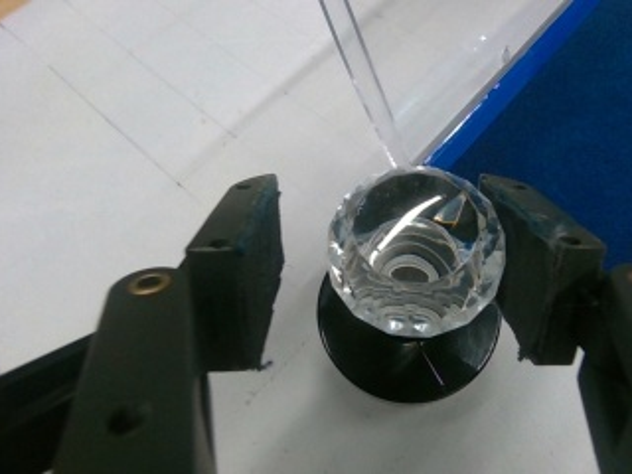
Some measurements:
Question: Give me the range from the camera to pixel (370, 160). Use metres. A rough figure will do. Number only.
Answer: 0.17

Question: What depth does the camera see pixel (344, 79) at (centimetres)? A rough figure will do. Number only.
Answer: 19

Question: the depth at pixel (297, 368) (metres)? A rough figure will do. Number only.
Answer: 0.14

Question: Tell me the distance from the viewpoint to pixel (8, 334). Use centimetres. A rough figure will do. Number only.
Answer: 16

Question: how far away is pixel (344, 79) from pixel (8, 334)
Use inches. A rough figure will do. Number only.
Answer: 6

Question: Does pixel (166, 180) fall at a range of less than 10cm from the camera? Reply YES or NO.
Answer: NO.

